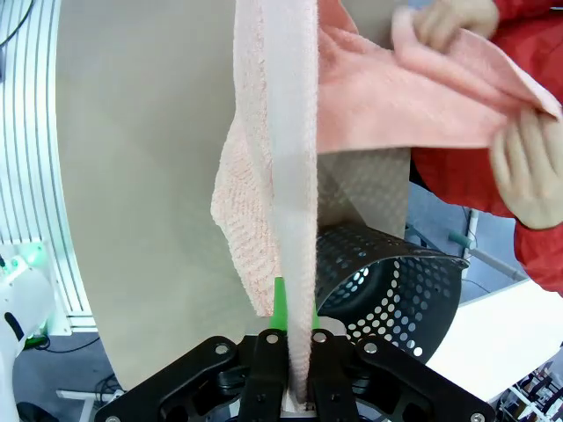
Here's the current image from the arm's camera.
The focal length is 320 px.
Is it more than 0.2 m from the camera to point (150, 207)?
Yes.
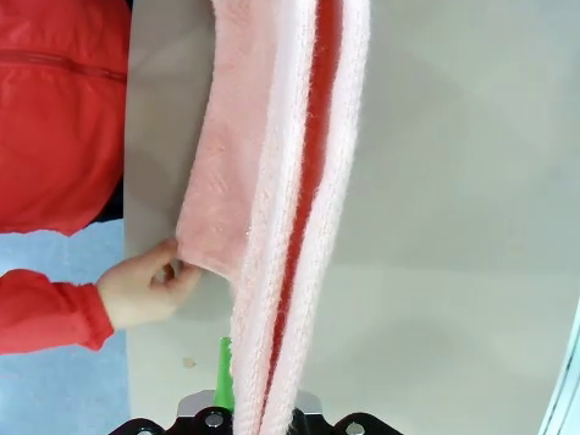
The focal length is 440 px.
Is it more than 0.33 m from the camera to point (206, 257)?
Yes.
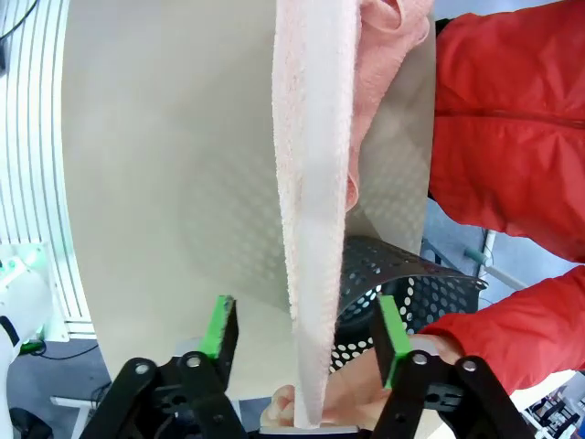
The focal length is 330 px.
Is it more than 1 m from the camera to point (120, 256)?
No.
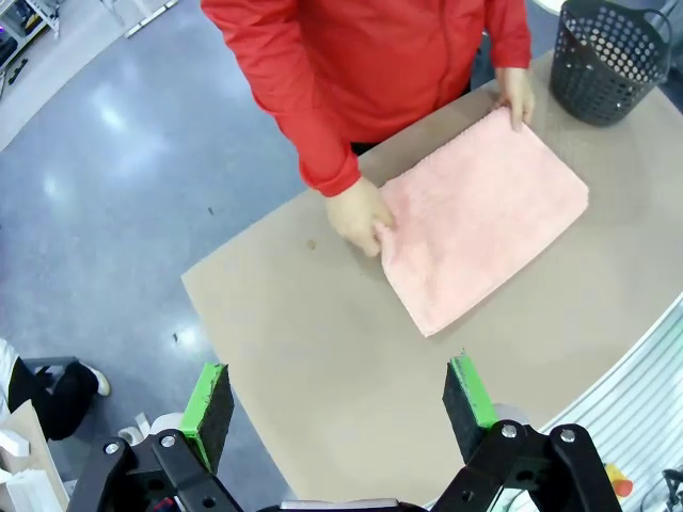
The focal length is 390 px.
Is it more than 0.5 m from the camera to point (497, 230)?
Yes.
